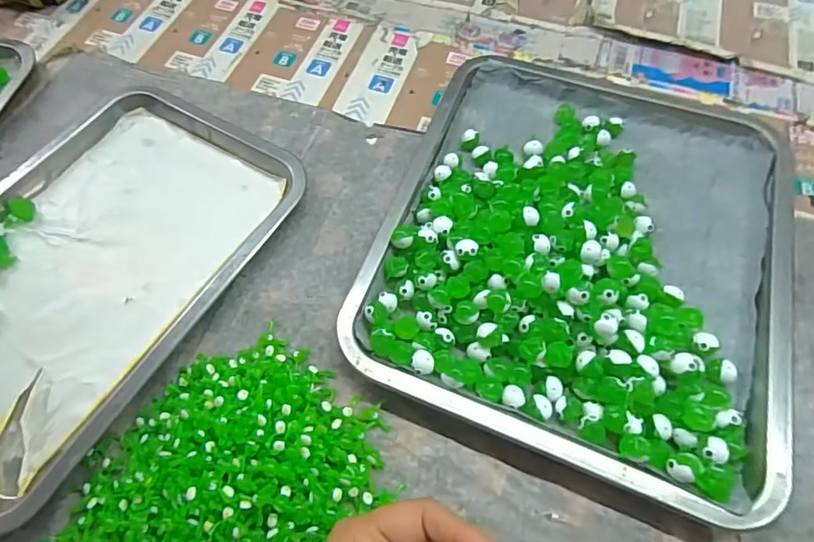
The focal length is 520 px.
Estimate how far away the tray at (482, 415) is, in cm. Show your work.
Edges: (341, 304), (791, 493)
Actual size: about 35.0 cm
Apparent size = sqrt((791 - 341)^2 + (493 - 304)^2) = 488 px
Distance = focal length * actual size / apparent size = 520 * 35.0 / 488 = 37.3 cm
